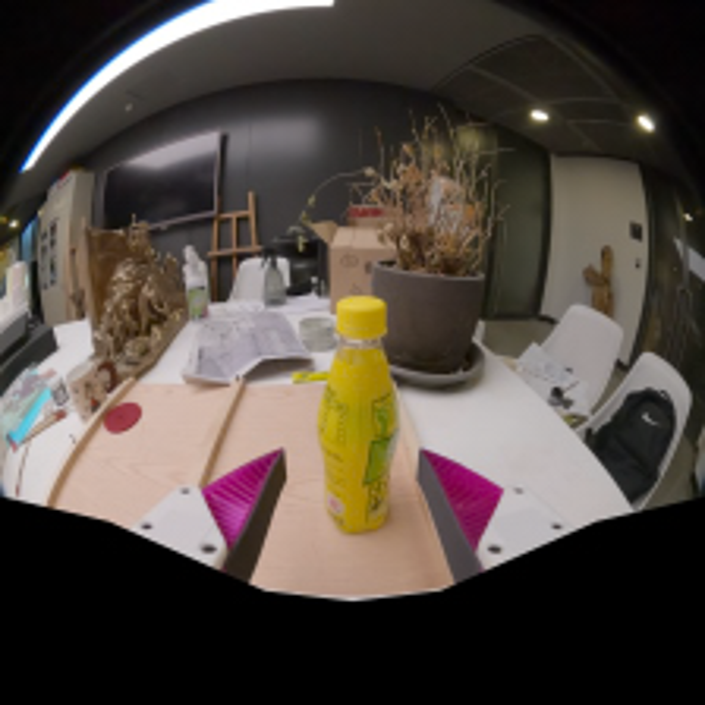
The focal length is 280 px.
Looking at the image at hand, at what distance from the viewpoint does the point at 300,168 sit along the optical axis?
2.029 meters

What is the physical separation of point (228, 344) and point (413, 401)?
18.15 inches

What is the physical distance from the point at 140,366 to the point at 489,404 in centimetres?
72.3

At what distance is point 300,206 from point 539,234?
10.122 feet

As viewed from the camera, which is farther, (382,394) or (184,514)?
(382,394)

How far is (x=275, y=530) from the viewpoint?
23.3cm

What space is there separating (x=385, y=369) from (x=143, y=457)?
372mm

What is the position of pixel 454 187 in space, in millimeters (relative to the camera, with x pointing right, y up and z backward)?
(208, 335, -460)

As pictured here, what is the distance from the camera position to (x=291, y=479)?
0.985 ft

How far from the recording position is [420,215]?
485 millimetres

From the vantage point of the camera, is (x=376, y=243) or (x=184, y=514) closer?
(x=184, y=514)

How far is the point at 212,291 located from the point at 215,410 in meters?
2.305

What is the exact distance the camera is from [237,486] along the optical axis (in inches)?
4.40

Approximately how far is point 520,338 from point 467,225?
2916 mm

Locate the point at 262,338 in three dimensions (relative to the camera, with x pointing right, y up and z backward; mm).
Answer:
(-221, 33, -650)

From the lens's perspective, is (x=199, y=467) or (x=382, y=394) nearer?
(x=382, y=394)

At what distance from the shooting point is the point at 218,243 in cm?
216.8

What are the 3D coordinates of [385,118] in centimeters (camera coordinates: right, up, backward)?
(31.5, 226.0, -190.6)

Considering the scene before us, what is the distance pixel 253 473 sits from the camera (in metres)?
0.127

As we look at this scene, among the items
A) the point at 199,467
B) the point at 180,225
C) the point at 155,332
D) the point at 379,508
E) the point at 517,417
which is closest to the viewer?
the point at 379,508

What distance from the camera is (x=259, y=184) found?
6.645 ft

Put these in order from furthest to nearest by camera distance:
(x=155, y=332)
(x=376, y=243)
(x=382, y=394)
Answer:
(x=376, y=243), (x=155, y=332), (x=382, y=394)

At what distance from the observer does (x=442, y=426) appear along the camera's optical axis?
0.396 metres
